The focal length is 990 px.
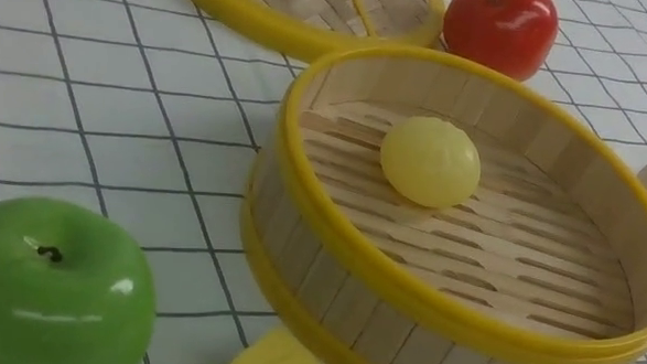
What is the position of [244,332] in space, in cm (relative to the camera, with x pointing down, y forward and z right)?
(7.2, 47.1, -3.8)

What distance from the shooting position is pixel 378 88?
0.591m

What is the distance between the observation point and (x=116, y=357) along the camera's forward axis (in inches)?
14.45

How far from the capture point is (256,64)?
2.159 ft

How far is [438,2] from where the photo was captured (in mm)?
760

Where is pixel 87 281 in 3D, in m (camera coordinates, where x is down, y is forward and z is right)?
(0.036, 0.358, -0.085)

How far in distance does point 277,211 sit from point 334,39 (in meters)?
0.232

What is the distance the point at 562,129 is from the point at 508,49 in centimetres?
9.0

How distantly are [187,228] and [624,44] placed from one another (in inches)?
23.46

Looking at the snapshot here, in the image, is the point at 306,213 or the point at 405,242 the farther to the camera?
the point at 405,242

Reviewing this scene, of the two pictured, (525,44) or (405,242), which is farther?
(525,44)

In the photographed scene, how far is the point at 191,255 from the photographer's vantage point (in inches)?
19.53

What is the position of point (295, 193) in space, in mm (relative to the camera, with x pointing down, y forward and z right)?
(6, 468, -13)

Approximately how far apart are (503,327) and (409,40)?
328mm

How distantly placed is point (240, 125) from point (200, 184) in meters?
0.070

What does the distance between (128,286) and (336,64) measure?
0.229 meters

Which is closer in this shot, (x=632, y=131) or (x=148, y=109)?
(x=148, y=109)

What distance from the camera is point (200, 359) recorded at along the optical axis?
447mm

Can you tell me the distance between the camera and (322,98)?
1.846ft

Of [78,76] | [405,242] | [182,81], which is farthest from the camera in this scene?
[182,81]

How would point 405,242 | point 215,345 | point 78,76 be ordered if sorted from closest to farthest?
1. point 215,345
2. point 405,242
3. point 78,76

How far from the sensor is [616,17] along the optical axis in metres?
1.009

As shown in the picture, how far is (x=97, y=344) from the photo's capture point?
1.175 feet
